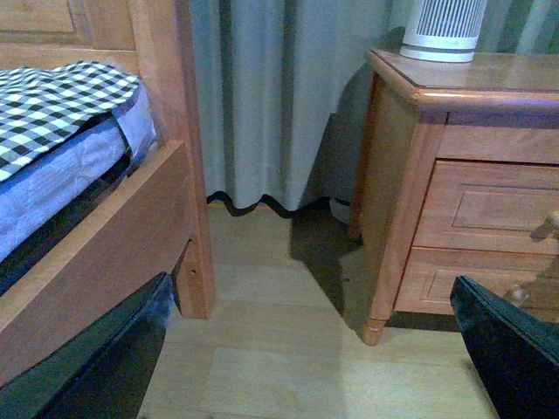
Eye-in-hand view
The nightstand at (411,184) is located 413 millimeters from the end effector's fingertips.
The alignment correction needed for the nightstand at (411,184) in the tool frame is 172 millimeters right and 132 millimeters down.
